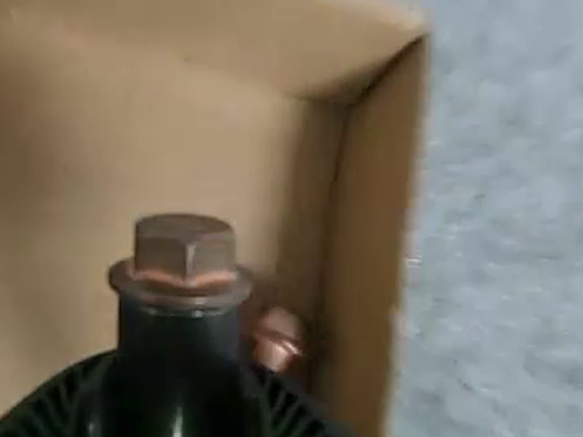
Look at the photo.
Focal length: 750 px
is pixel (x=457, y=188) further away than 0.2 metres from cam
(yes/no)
Yes.
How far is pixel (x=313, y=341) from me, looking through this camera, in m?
0.214 metres.
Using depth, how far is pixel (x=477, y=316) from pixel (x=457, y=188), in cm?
4.1 centimetres.
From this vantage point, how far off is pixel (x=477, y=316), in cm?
23.8 centimetres.
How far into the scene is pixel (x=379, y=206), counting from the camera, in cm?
20.5 centimetres.
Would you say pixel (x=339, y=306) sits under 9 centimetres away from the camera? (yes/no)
No.
